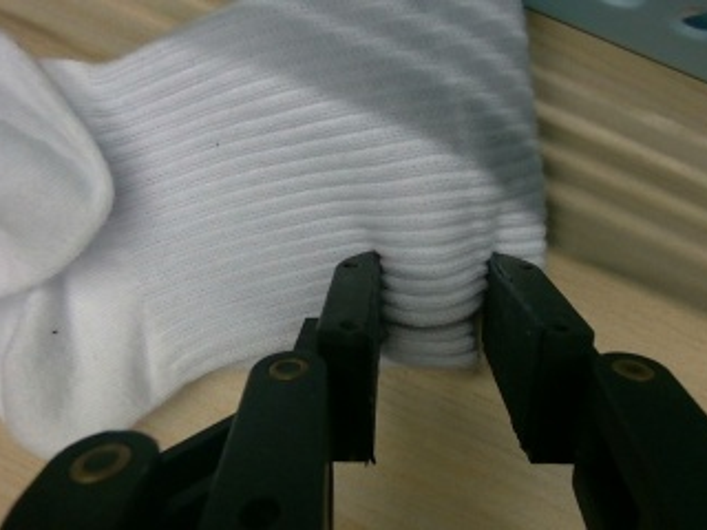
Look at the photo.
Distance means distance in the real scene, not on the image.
Going straight from the point at (321, 142) to the point at (655, 113) covers 7.5 cm.
Along the camera's viewing axis, the point at (74, 69) is 9.8 cm out.
The point at (317, 93) appears at a camera distance of 8.5 cm.
The point at (540, 480) and the point at (286, 38) are 11.2 cm apart.
